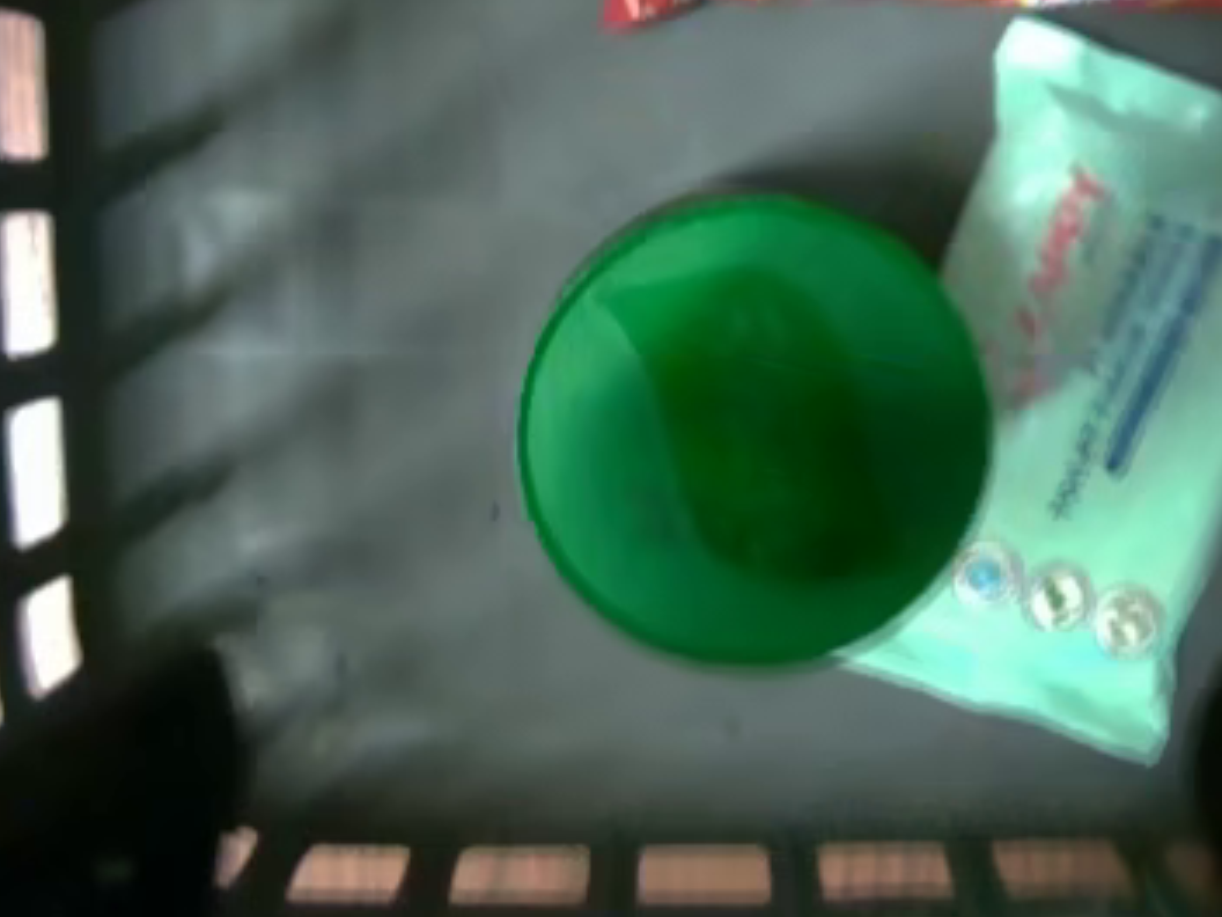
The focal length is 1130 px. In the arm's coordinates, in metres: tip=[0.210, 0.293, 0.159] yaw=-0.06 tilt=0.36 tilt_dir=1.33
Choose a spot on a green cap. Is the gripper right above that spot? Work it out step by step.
Green cap: pixel (751, 422)
Where the gripper would land: (671, 525)
Error right in the picture: about 0.010 m
Error up in the picture: about 0.014 m
Picture right, in the arm's axes = (cos(yaw), sin(yaw)) = (cos(-0.06), sin(-0.06)) = (0.998, -0.060)
Picture up, in the arm's axes = (-sin(yaw), cos(yaw)) = (0.060, 0.998)
Move = error right * picture right + error up * picture up = 0.010 * (0.998, -0.060) + 0.014 * (0.060, 0.998) = (0.011, 0.013) m
Target = tip + move = (0.210, 0.293) + (0.011, 0.013) = (0.221, 0.306) m
Length of the move = sqrt(0.011^2 + 0.013^2) = 0.017 m
Lined up (within 0.02 m)? 0.017 < 0.02, so yes
